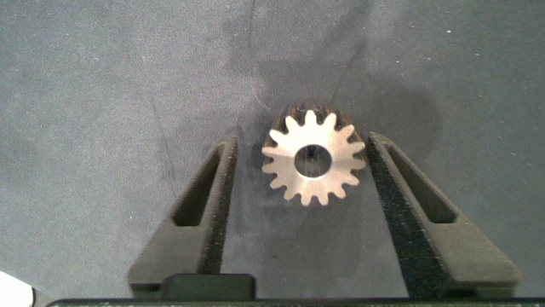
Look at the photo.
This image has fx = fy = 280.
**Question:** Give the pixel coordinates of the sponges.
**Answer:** Sponges not visible.

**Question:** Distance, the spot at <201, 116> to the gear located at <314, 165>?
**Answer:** 59 mm.

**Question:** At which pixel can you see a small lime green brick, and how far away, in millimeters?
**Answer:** Can't see any small lime green brick.

